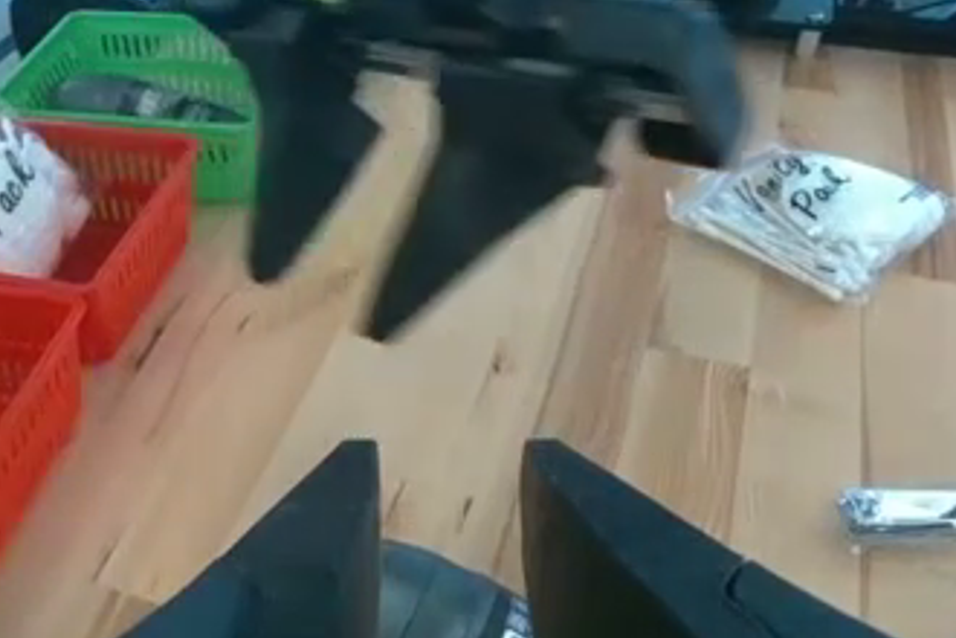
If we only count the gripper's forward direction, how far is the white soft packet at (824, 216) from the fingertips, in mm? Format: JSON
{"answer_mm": 329}
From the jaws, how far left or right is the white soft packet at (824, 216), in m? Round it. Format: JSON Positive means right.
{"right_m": 0.20}
